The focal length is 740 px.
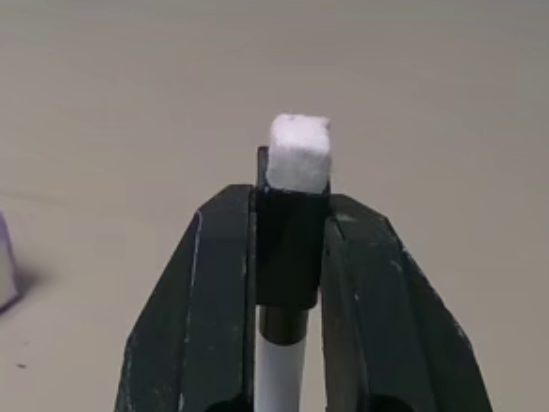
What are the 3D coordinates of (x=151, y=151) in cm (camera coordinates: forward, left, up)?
(57.8, 9.7, 4.3)

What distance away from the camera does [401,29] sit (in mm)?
848

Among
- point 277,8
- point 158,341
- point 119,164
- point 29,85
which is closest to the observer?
point 158,341

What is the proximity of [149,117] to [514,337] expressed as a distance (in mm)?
353

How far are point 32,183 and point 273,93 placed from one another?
248mm

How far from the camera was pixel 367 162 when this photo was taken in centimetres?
57.3

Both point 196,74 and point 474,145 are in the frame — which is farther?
point 196,74

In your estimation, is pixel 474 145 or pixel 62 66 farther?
pixel 62 66

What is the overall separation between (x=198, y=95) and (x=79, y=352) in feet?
1.119

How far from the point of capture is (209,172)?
0.553m

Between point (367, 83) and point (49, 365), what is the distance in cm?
43.4

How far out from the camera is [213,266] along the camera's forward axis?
0.334ft

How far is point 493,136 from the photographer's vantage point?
61.8 centimetres

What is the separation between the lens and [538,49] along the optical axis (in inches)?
31.25

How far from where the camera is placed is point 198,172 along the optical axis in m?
0.553

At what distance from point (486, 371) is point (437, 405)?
1.072 feet

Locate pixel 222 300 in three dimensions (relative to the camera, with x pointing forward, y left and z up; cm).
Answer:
(9.6, 0.7, -1.2)

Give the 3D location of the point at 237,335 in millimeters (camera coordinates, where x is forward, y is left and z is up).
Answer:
(90, 5, -15)

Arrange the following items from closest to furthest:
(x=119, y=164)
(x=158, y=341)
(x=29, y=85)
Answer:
(x=158, y=341), (x=119, y=164), (x=29, y=85)

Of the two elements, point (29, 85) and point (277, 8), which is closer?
point (29, 85)

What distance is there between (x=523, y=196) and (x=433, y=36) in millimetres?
336

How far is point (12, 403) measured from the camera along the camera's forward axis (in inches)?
13.99

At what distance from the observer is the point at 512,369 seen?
39.2 cm
